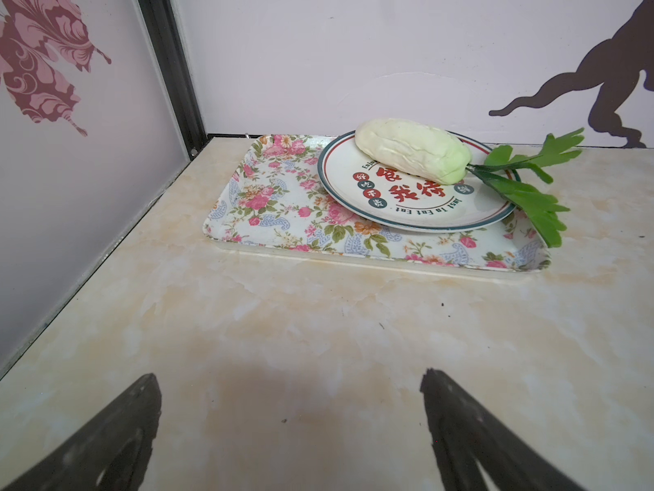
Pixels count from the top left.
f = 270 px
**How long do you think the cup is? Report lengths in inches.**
I can't spot any cup.

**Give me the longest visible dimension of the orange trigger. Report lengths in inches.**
I can't spot any orange trigger.

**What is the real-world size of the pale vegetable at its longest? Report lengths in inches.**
4.8 inches, roughly.

